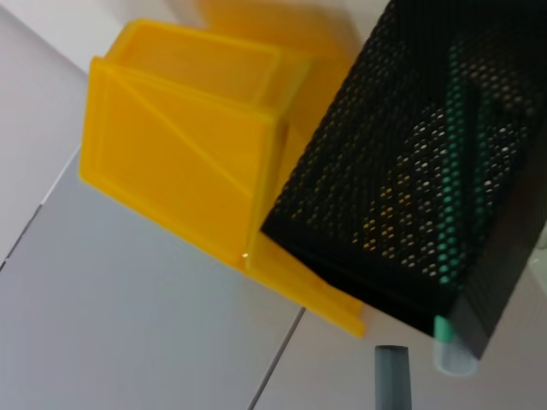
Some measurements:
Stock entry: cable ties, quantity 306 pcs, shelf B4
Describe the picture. A yellow plastic container and a black mesh holder with a green object inside sit on a light grey surface, with a grey object at the bottom edge.
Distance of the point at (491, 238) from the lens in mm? The depth is 148 mm.
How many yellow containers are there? There is one yellow container.
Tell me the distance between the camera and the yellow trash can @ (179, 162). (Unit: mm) It's 364 mm away.
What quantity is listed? 306 pcs
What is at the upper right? It is a black mesh holder.
